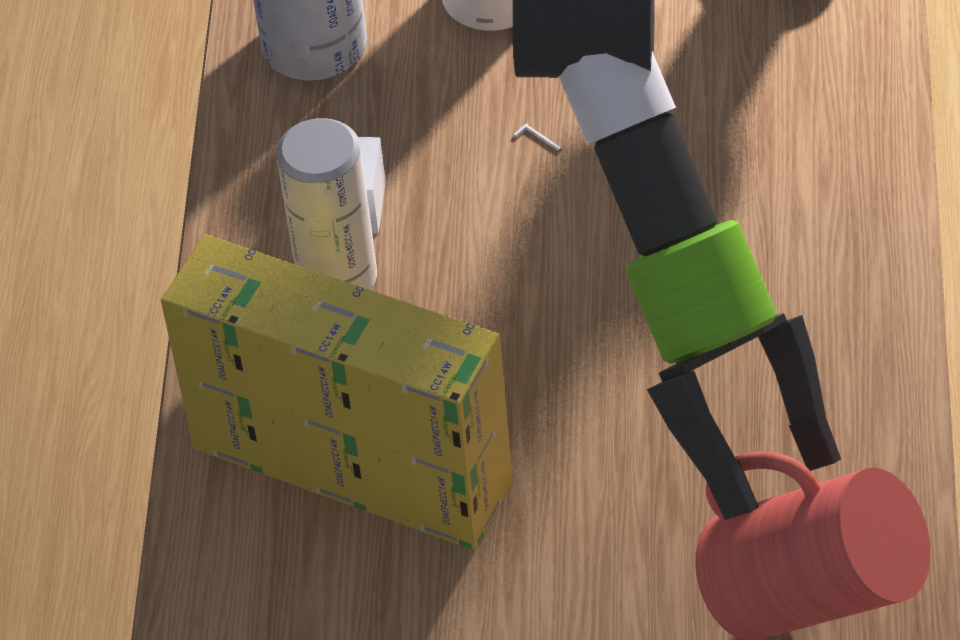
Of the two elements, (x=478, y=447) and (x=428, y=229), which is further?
(x=428, y=229)

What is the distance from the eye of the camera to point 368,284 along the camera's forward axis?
2.090 metres

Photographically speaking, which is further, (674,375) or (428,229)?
(428,229)

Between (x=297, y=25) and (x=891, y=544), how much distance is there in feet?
1.938

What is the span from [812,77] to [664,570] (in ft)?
1.360

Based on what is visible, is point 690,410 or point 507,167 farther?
point 507,167

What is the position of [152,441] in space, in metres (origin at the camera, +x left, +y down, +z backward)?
(0.292, 0.108, -2.852)

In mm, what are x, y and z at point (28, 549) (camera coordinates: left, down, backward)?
(393, 200, -2788)

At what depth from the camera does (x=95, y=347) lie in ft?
9.580

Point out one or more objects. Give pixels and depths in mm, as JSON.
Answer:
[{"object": "can", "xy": [327, 201], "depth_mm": 2006}, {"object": "box", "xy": [341, 390], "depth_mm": 1897}]

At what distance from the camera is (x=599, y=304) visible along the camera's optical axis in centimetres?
208.4

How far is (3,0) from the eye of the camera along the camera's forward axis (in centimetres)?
319.5

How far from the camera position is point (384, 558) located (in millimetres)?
1973

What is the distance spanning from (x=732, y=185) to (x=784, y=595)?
15.18 inches

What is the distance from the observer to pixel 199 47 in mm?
3141

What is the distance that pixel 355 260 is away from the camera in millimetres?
2061

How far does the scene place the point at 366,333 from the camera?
1885 millimetres

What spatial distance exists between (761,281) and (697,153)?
31.5cm
